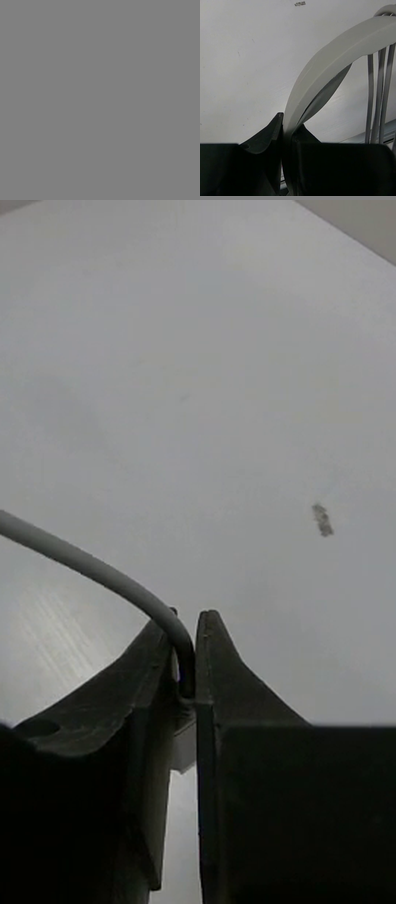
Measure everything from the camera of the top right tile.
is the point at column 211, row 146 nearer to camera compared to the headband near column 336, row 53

Yes

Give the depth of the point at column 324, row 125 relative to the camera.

424 millimeters or so.

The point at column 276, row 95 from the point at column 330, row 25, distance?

Roughly 240 millimeters in a straight line.

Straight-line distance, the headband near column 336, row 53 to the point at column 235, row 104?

Somewhere around 486 millimeters.

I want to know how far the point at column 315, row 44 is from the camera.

Approximately 432 millimeters.

